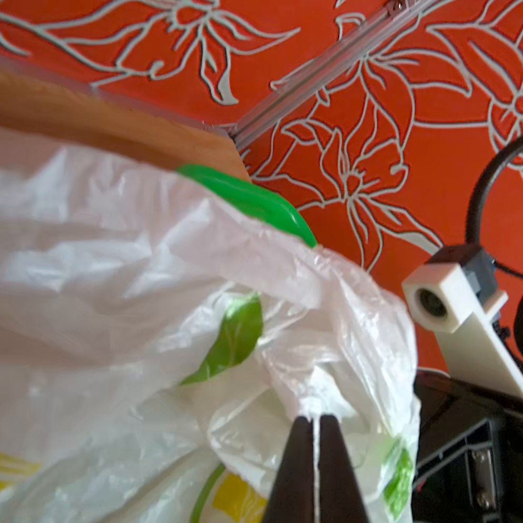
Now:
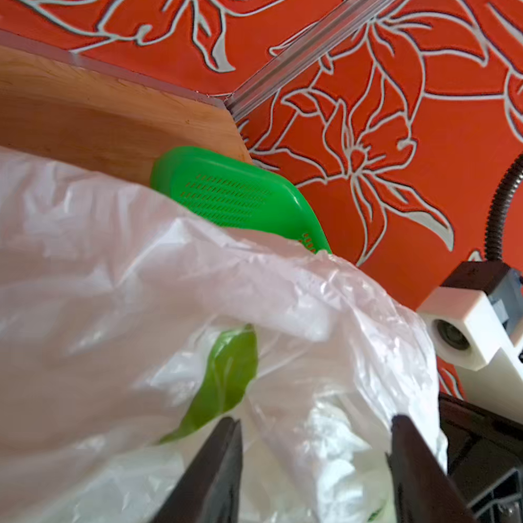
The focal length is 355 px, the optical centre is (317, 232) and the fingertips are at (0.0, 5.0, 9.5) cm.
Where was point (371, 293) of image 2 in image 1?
[358, 278]
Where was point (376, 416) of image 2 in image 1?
[359, 381]
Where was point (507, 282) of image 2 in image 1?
[480, 258]
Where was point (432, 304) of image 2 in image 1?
[415, 277]
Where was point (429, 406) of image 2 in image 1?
[402, 371]
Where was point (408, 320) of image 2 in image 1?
[390, 302]
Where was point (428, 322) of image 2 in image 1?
[411, 296]
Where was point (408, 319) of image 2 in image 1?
[390, 302]
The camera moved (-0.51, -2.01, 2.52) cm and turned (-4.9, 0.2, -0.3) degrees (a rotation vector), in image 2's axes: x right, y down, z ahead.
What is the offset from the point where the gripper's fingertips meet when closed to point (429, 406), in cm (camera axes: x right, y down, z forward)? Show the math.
Same point in image 1: (402, 371)
Lens distortion: small
Corrected for the turn = (402, 371) rotated by (4.9, -0.2, 0.3) degrees = (398, 337)
Disparity in y = 337 - 406 = -69 px
Pixels from centre = 337 - 232 = 105 px
Depth = (focal length · move down - pixels from centre · move ahead) / disparity = (355 · (-2.01) - 105 · 2.52) / (-69) = (-713.55 - 264.6) / (-69) = -978.15 / (-69) = 14.2 cm
Right of the camera ≈ 4.5 cm
Down from the camera ≈ 6.5 cm
Offset = (right, down, depth) - fingertips = (4.5, 6.5, 14.2) - (0.0, 5.0, 9.5) = (4.5, 1.5, 4.7) cm
Between the fingers? no
